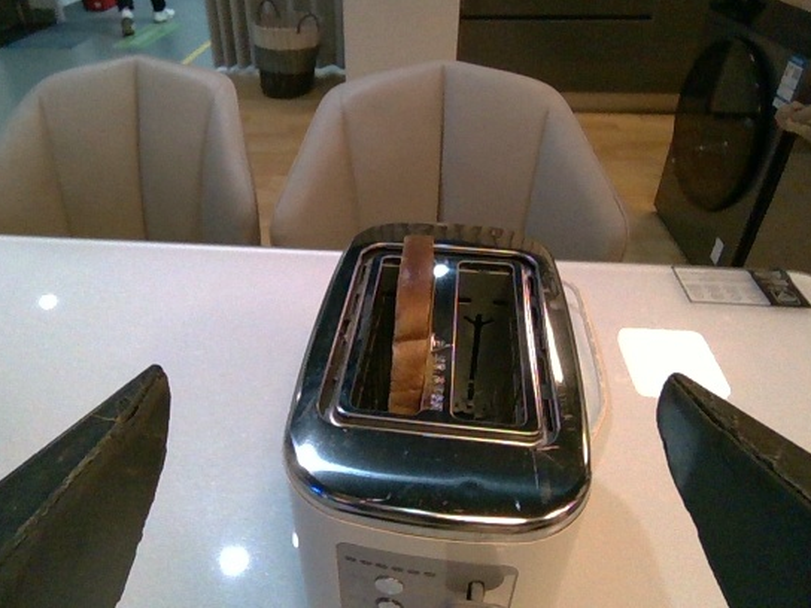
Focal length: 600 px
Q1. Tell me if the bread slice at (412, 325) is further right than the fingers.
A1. Yes.

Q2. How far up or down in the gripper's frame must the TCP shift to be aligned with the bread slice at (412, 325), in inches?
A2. Move the gripper 4.6 inches down.

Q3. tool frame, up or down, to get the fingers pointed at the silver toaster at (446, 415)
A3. You'd move down.

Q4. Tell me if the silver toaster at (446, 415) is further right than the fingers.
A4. Yes.

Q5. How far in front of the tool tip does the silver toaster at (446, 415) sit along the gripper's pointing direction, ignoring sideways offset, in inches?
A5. That'd be 5.6 inches.

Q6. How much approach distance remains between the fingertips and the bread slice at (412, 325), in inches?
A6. 6.9 inches in the pointing direction.

